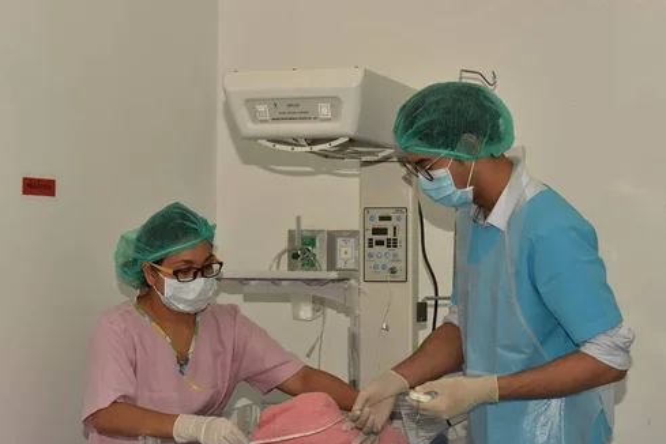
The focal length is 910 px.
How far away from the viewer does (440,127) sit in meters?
1.87

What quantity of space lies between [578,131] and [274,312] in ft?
4.07

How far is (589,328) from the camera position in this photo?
170cm

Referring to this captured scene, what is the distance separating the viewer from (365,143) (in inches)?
91.8

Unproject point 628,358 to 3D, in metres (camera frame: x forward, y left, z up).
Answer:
(1.79, -0.59, -0.27)

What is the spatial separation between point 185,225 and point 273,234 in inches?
40.4

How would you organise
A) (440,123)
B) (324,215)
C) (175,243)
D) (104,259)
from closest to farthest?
(440,123), (175,243), (104,259), (324,215)

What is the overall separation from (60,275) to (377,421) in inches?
39.3

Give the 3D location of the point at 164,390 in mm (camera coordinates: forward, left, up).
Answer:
(2204, 411, -409)

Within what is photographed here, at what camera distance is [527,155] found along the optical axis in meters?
2.97

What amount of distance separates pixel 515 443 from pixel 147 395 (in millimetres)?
889

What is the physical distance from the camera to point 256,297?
130 inches

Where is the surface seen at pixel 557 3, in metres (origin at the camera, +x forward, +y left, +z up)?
(2.96, -0.74, 0.72)

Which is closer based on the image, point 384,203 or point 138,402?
point 138,402

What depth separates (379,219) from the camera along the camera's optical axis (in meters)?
2.72

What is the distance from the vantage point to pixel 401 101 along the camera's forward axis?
2429mm

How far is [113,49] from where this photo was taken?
8.82 feet

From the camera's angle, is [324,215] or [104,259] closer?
[104,259]

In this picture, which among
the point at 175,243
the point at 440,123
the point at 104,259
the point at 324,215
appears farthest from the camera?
the point at 324,215

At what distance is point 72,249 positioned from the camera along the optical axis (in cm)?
247

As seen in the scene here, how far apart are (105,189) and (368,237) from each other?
2.57ft

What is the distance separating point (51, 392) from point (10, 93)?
77 centimetres

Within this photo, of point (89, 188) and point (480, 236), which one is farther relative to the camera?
point (89, 188)
